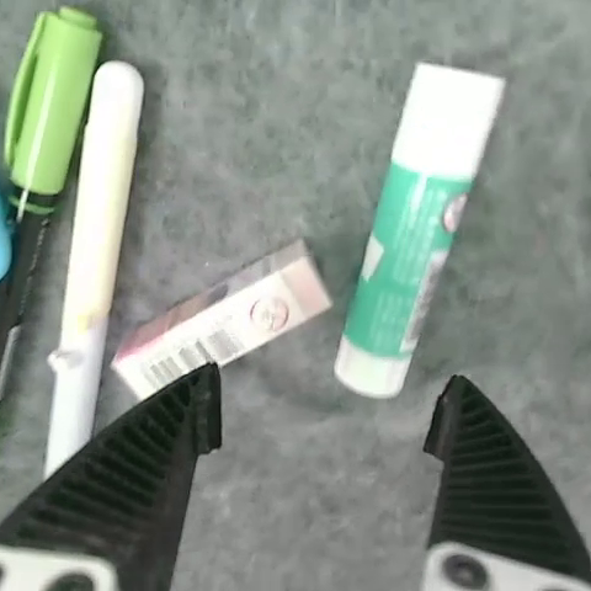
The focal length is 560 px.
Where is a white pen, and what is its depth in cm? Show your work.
Position in the image: (95, 259)
Edges: (68, 267), (115, 274)
Span in the image = √((115 - 68)² + (274 - 267)²) = 48 px
Actual span ≈ 1.3 cm
Distance = focal length · actual span / span in the image = 560 · 1.3 / 48 = 15.2 cm
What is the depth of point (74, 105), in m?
0.13
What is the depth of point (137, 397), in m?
0.18
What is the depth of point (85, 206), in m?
0.14
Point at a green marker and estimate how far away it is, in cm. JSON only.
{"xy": [21, 223], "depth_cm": 14.8}
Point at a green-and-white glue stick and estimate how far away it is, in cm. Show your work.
Position in the image: (416, 233)
Edges: (370, 395), (461, 70)
Span in the image = √((461 - 370)² + (395 - 70)²) = 337 px
Actual span ≈ 8.7 cm
Distance = focal length · actual span / span in the image = 560 · 8.7 / 337 = 14.5 cm
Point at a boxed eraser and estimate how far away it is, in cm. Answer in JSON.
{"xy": [224, 320], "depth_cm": 15.3}
